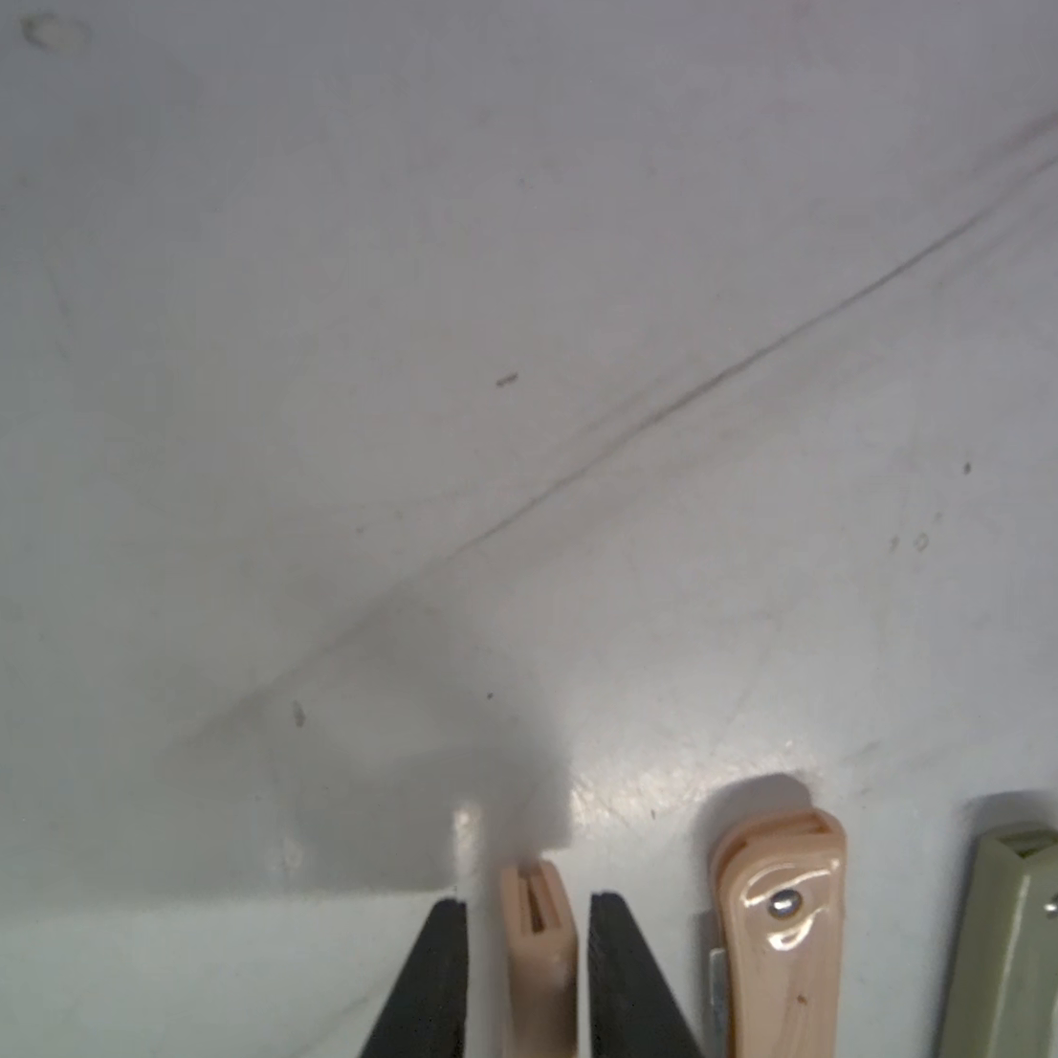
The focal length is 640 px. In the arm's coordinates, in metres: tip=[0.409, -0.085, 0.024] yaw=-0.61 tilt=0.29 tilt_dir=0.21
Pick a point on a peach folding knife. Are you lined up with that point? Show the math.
Peach folding knife: at (536, 975)
Going straight down, the gripper lands at: (493, 881)
Offset right in the image ≈ 0.000 m
Offset up in the image ≈ 0.006 m (measured in the arm's xy plane; from this camera angle, the point appears below the landing spot)
Image right, in the arm's axes = (cos(yaw), sin(yaw)) = (cos(-0.61), sin(-0.61)) = (0.820, -0.573)
Image up, in the arm's axes = (-sin(yaw), cos(yaw)) = (0.573, 0.820)
Move = offset right × image right + offset up × image up = 0.000 × (0.820, -0.573) + 0.006 × (0.573, 0.820) = (0.003, 0.005) m
Target = tip + move = (0.409, -0.085) + (0.003, 0.005) = (0.412, -0.080) m
Length of the move = √(0.003² + 0.005²) = 0.006 m
Lined up (within 0.02 m)? 0.006 < 0.02, so yes
